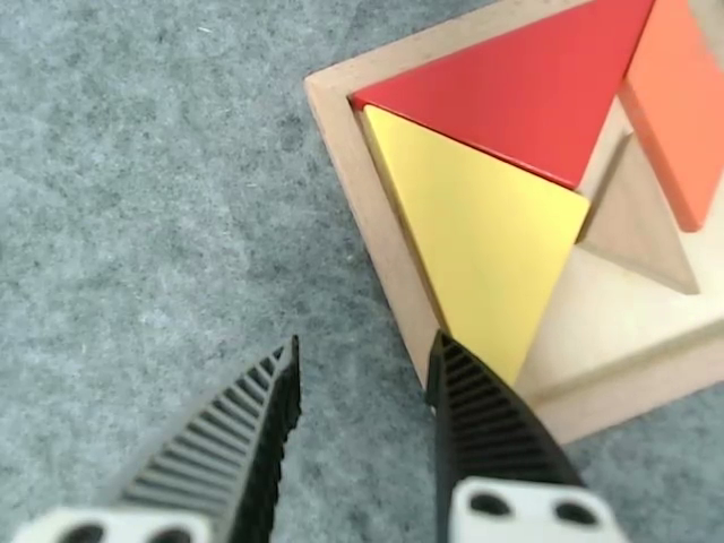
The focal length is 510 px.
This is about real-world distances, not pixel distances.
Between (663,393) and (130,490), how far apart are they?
0.413 feet

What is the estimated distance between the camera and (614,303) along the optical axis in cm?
13.9

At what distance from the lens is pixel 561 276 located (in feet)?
0.46

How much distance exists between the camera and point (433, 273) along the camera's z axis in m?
0.14

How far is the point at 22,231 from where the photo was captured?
0.481ft

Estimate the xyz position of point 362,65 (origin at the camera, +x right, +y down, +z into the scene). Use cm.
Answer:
(0.1, -5.7, 14.1)

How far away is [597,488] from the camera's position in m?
0.13

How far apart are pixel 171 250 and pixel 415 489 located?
0.305ft

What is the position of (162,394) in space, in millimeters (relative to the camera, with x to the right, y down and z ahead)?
(-54, 33, 140)

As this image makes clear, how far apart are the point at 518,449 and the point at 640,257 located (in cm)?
7.8

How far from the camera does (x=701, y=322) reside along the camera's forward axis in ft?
0.45

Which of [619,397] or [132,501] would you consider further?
[619,397]

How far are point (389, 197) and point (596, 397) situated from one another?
0.08m

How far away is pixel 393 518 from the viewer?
13.5 cm

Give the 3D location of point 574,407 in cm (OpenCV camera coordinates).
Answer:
(5.6, 3.5, 13.4)

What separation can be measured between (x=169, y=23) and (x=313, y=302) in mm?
91

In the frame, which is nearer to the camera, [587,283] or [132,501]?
[132,501]

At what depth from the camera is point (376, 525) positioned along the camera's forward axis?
13.5 cm

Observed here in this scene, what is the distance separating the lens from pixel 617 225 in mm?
139
